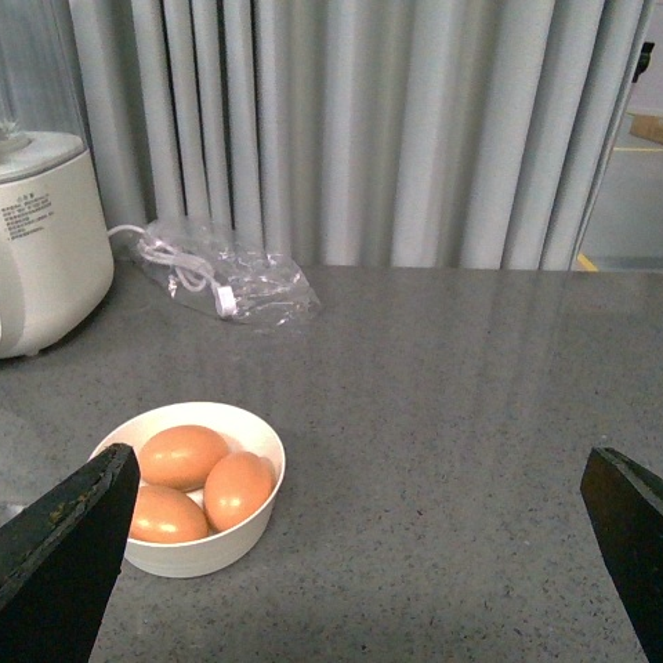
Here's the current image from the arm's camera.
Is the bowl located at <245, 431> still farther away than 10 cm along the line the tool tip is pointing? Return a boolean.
true
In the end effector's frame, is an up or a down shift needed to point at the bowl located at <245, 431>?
down
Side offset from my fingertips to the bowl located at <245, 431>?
left: 5.0 cm
